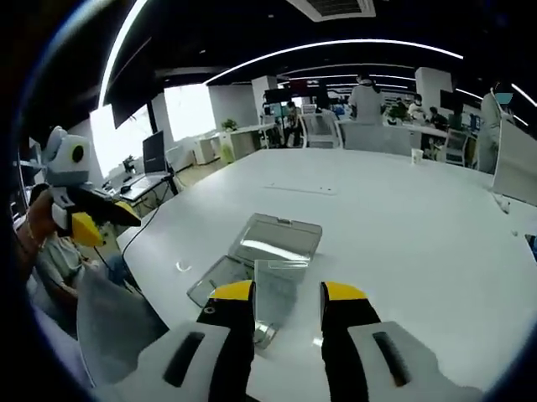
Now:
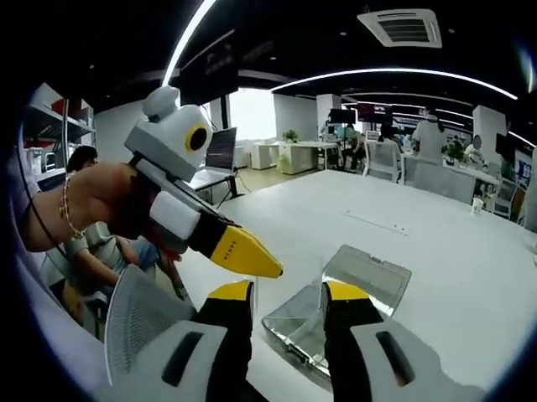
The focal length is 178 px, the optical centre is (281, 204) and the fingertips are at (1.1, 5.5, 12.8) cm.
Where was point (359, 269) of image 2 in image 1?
[269, 233]
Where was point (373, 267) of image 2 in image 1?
[284, 229]
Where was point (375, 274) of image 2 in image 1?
[287, 235]
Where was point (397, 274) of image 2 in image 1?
[307, 231]
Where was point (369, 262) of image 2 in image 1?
[279, 225]
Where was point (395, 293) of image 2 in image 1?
[309, 249]
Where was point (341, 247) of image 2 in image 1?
[252, 216]
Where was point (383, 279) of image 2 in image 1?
[296, 238]
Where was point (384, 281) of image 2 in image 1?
[297, 240]
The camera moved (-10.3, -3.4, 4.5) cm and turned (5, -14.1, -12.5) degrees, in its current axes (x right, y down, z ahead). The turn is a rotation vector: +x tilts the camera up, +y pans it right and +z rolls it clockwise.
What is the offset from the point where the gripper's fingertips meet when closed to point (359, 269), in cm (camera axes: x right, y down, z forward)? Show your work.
In image 1: (269, 233)
Lens distortion: too large to triangulate
Depth ≈ 30.3 cm
Right of the camera ≈ 15.0 cm
Down from the camera ≈ 12.6 cm
Offset = (right, down, depth) − fingertips = (15.0, 12.6, 30.3) − (1.1, 5.5, 12.8) = (13.9, 7.1, 17.5) cm
Would closing now pinch that exact spot? no
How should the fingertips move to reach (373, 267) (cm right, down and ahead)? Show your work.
In image 1: (284, 229)
Lens distortion: too large to triangulate
Depth ≈ 29.3 cm
Right of the camera ≈ 17.7 cm
Down from the camera ≈ 12.3 cm
Offset = (right, down, depth) − fingertips = (17.7, 12.3, 29.3) − (1.1, 5.5, 12.8) = (16.6, 6.8, 16.5) cm
Would closing now pinch that exact spot? no
